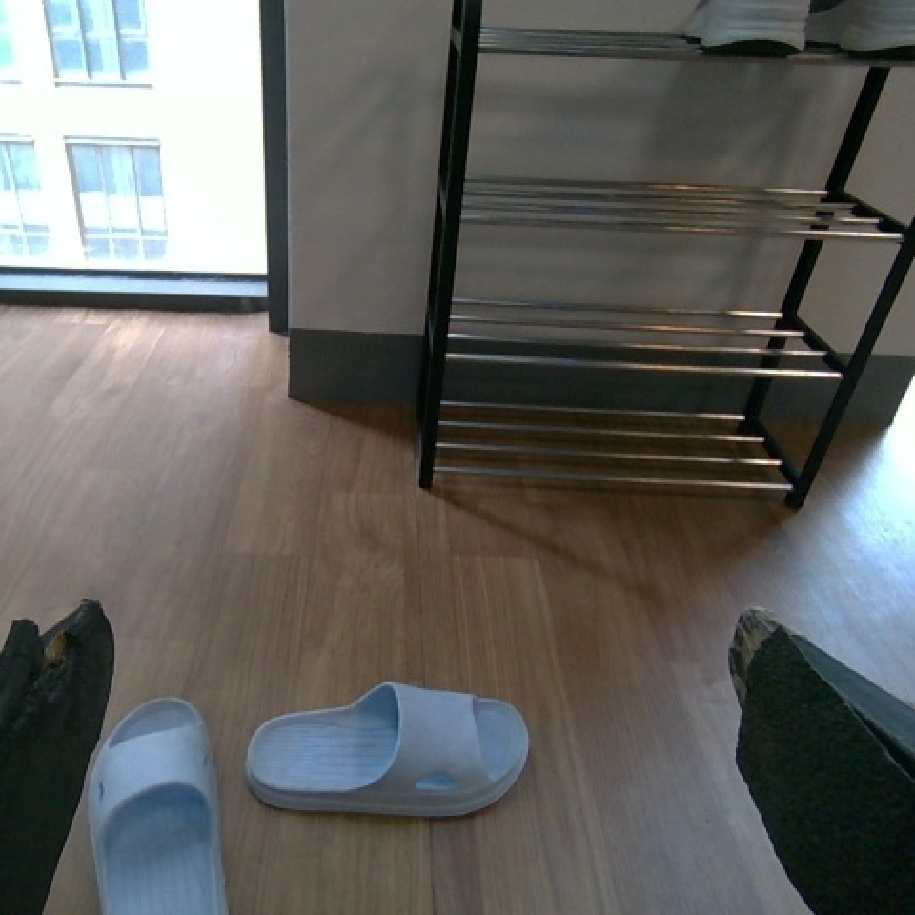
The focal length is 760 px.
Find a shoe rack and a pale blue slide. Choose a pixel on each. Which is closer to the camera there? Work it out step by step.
Shoe rack: at (704, 452), depth: about 105.5 cm
Pale blue slide: at (412, 752), depth: about 61.1 cm
Depths: 61.1 < 105.5
Answer: pale blue slide
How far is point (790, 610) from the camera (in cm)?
80.5
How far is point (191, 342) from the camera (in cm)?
138.3
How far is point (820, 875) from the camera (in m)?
0.081
